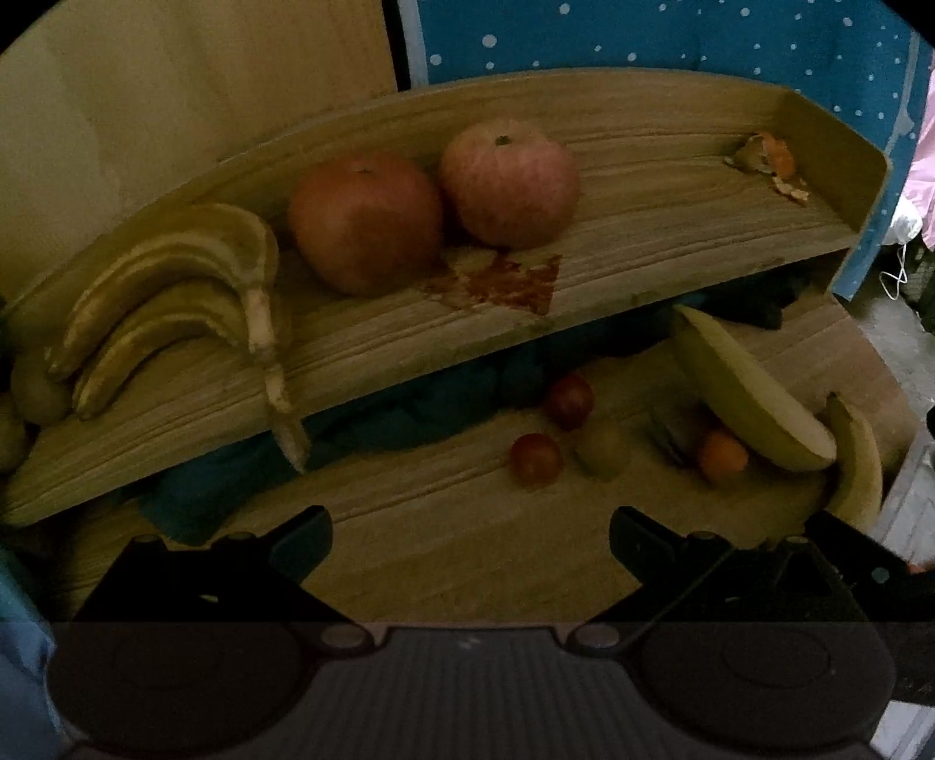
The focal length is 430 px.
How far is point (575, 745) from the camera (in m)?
0.04
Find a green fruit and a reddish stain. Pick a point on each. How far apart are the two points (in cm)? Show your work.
Green fruit: at (602, 447), depth ≈ 20.1 cm
Reddish stain: at (502, 280), depth ≈ 19.4 cm
Gap across the image ≈ 9.1 cm
Depth gap = 20.1 − 19.4 = 0.7 cm
Distance = √(gap across the image² + depth gap²) = √(9.1² + 0.7²) = 9.1 cm
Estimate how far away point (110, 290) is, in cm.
14.8
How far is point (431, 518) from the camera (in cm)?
21.1
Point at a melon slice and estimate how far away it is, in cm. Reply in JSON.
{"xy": [747, 385], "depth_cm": 17.0}
